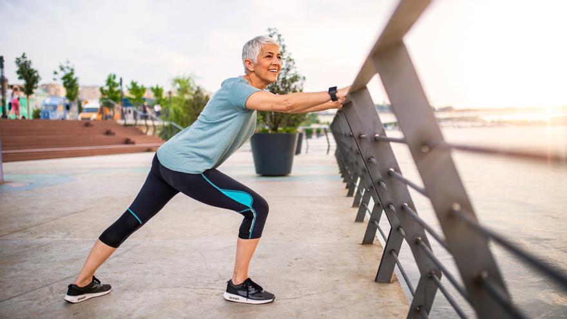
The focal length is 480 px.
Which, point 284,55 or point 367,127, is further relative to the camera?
point 284,55

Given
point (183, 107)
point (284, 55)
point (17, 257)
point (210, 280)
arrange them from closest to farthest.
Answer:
point (210, 280) → point (17, 257) → point (284, 55) → point (183, 107)

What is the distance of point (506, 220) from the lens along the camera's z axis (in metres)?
5.08

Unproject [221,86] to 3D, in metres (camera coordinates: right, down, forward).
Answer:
(-0.34, -0.40, 2.62)

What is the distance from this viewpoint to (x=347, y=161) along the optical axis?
7195 millimetres

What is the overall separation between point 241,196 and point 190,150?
1.19 feet

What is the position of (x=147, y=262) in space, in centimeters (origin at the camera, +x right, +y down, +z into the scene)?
(-97, 73, 344)

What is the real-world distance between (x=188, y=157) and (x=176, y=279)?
938mm

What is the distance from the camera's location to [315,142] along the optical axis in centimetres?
3462

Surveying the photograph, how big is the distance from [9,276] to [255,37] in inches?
87.0

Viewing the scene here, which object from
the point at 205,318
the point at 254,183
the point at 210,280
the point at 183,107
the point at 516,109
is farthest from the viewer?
the point at 183,107

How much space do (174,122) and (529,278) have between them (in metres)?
32.4

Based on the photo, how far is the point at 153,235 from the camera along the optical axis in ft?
14.2

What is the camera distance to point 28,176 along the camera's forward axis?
10000 mm

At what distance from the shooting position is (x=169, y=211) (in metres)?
5.57

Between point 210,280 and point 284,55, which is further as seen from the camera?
point 284,55

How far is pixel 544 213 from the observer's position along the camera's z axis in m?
5.45

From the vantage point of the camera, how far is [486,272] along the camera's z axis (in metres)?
1.20

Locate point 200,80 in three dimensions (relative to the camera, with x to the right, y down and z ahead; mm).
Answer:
(-7180, -6820, 41719)

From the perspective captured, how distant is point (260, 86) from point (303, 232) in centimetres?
196

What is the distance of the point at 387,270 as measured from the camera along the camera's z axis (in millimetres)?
2916

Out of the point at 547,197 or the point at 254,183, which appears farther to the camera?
the point at 254,183

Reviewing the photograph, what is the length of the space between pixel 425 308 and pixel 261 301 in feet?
3.03
